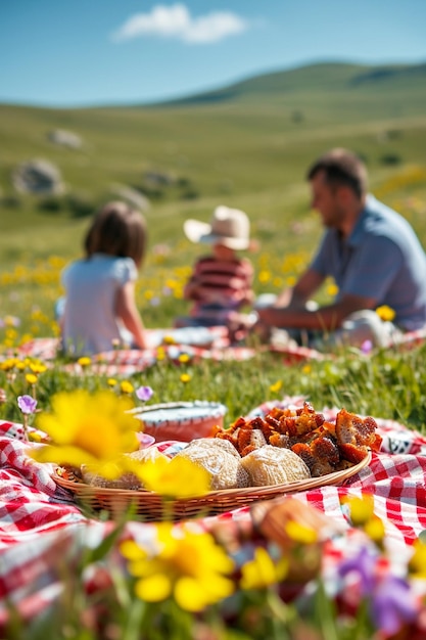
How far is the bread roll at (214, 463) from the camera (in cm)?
243.9
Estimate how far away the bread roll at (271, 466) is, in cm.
247.3
